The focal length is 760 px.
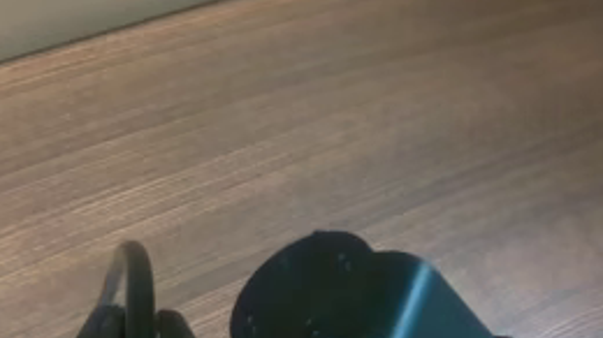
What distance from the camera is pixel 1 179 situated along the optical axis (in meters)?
0.511

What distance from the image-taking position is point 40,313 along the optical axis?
18.68 inches

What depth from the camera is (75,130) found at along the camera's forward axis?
54.8 centimetres

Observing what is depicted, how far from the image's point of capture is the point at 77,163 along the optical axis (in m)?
0.536

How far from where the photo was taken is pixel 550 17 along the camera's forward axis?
2.489 ft

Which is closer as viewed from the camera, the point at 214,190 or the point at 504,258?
the point at 214,190

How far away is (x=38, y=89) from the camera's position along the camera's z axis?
55.6cm

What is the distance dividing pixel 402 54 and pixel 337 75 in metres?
0.068

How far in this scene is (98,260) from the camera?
1.653 ft

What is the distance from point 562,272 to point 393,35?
0.233 m

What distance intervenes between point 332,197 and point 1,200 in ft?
0.797

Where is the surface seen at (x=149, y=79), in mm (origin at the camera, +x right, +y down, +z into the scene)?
(-122, -71, 592)

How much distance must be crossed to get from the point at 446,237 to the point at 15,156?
32.2 centimetres

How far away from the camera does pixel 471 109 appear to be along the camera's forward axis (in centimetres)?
67.0

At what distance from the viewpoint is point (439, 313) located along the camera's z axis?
0.250m

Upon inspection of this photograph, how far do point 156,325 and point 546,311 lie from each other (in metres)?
0.537

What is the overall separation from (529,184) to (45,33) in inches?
15.86

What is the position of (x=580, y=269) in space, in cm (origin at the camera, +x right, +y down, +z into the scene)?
(19.8, 7.1, 61.4)

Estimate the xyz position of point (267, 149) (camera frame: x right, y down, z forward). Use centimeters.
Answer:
(-2.8, -1.6, 59.0)
